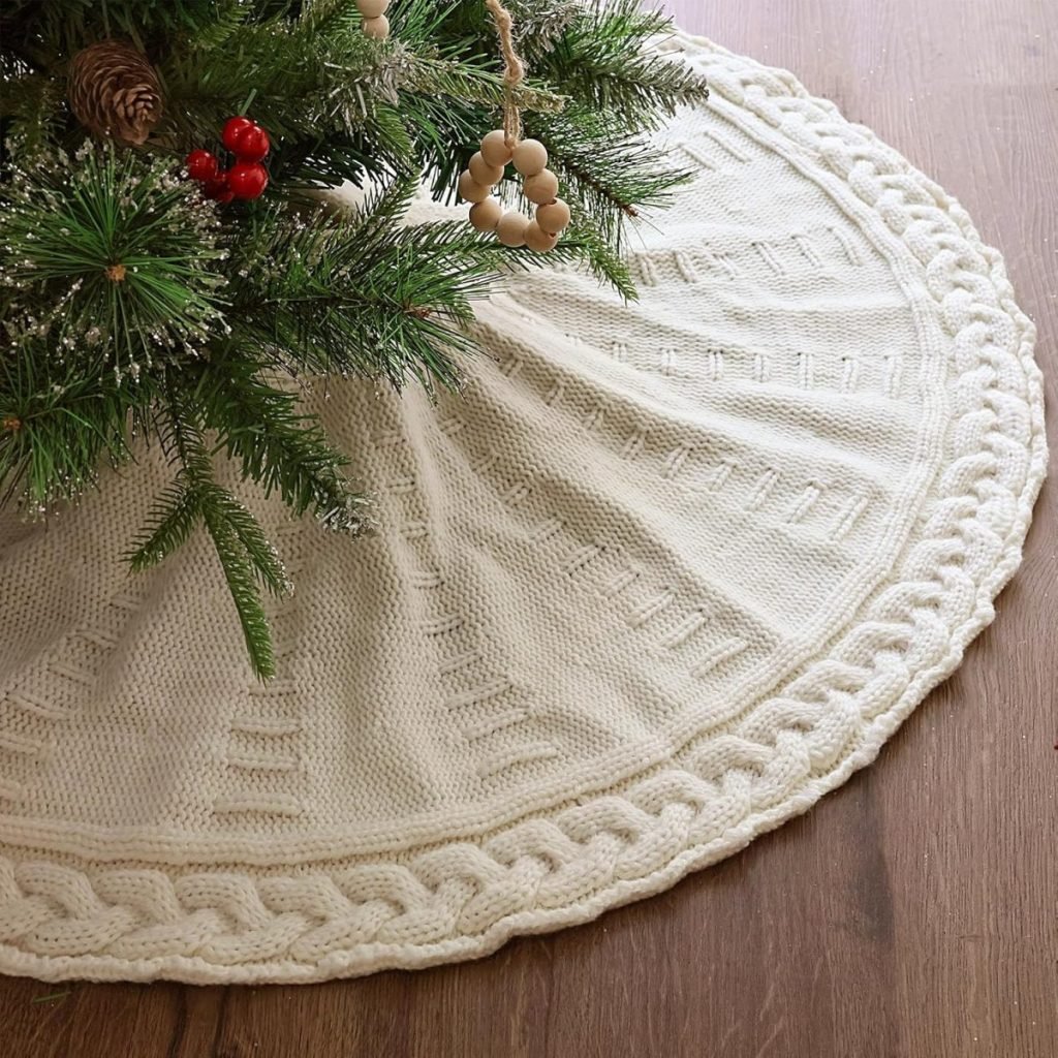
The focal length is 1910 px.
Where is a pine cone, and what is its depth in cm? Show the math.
Location: (116, 91)
Edge pixels: (86, 48), (145, 138)
Size in pixels = sqrt((145 - 86)**2 + (138 - 48)**2) = 108 px
Physical size ~ 6.1 cm
Distance = focal length * physical size / size in pixels = 1910 * 6.1 / 108 = 107.9 cm
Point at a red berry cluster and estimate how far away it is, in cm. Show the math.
Location: (243, 167)
Edge pixels: (207, 196), (261, 128)
Size in pixels = sqrt((261 - 207)**2 + (196 - 128)**2) = 87 px
Physical size ~ 5.0 cm
Distance = focal length * physical size / size in pixels = 1910 * 5.0 / 87 = 109.8 cm
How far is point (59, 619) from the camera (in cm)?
138.9
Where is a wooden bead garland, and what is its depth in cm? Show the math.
Location: (531, 188)
Edge pixels: (481, 141), (552, 249)
Size in pixels = sqrt((552 - 481)**2 + (249 - 141)**2) = 129 px
Physical size ~ 7.7 cm
Distance = focal length * physical size / size in pixels = 1910 * 7.7 / 129 = 114.0 cm
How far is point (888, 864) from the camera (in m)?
1.355
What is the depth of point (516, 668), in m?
1.410
